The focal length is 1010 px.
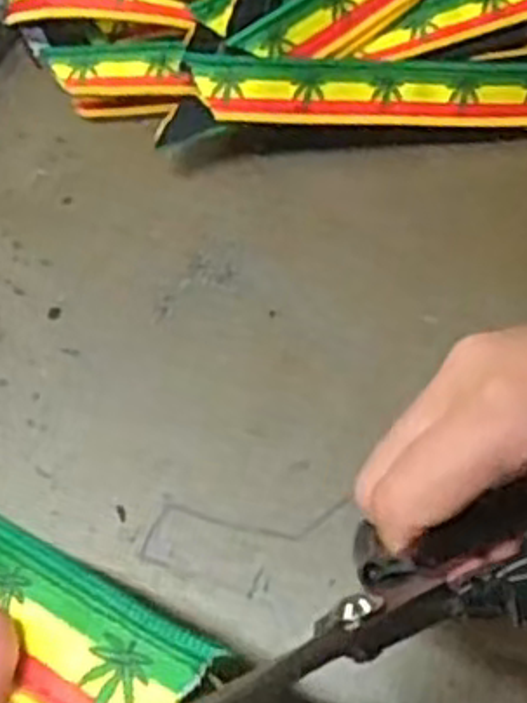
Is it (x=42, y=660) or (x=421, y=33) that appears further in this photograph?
(x=421, y=33)

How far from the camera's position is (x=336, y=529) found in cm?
35.2

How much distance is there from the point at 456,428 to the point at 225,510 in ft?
0.419

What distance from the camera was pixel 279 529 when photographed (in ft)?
1.169

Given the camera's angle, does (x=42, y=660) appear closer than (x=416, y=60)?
Yes

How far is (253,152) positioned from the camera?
0.423 metres

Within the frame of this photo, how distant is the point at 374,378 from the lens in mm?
378

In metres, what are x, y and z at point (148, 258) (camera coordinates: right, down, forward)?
(-0.045, -0.038, 0.408)

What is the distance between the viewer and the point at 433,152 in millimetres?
416

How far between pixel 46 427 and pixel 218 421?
62mm

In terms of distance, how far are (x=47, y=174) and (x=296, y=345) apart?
0.133 meters

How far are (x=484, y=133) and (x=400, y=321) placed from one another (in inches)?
3.61

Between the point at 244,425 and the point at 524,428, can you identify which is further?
the point at 244,425

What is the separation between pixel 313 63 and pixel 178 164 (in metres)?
0.073

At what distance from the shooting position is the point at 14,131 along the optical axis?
44.4 cm

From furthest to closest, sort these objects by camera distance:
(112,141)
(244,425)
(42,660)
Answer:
(112,141) → (244,425) → (42,660)

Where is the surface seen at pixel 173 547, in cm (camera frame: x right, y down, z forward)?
(-2.9, 6.4, 35.9)

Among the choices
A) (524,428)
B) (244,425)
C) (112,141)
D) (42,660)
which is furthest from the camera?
(112,141)

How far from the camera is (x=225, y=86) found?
393 millimetres

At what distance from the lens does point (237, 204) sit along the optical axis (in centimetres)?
41.4

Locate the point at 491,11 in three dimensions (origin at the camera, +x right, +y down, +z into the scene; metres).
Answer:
(0.094, -0.140, 0.398)

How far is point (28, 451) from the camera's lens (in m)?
0.379

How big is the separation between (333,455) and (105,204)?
0.145 meters
